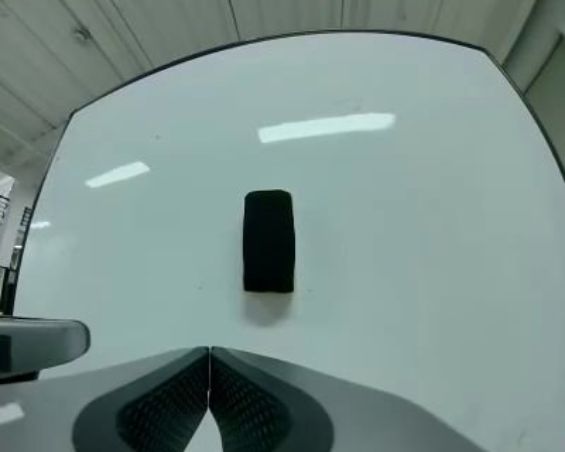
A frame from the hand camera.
### please estimate depth for the surface at <177, 338>
Tell me briefly.
209 millimetres from the camera.

### how far is the surface at <389, 342> from the surface at <198, 204> in real life
Tell me briefly.
It's about 276 millimetres.

### What's the z-distance of the surface at <89, 247> from the camera? Tell me briefly.
Roughly 253 millimetres from the viewpoint.

### Would you say the surface at <389, 342> or the surface at <156, 205> is farther from the camera? Tell me briefly.
It's the surface at <156, 205>.

### If you stretched a string from the surface at <177, 338> straight to the surface at <89, 247>, how long would it be? Tell me briefly.
They're about 221 millimetres apart.

### Based on this photo, what's the distance between the surface at <156, 205> and the surface at <64, 201>? Tell me briefly.
About 259 millimetres.

